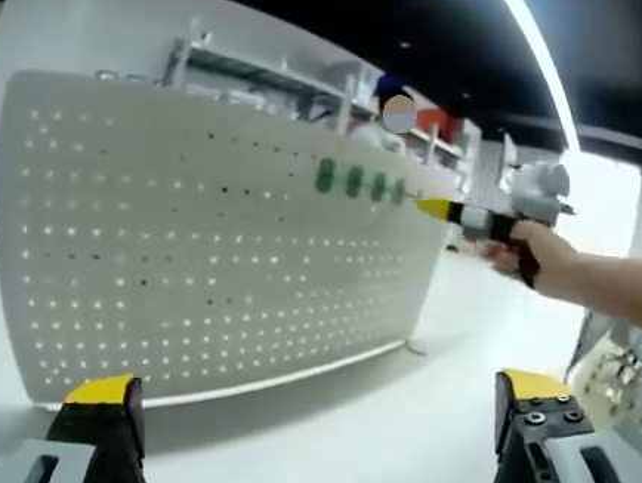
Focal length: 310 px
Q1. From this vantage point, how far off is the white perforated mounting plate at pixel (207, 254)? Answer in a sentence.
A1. The depth is 12.6 inches.

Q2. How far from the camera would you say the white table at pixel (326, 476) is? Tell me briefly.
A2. About 11.4 inches.

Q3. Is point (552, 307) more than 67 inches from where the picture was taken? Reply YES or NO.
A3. NO

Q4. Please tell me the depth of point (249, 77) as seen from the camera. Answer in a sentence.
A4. That's 96.1 inches.

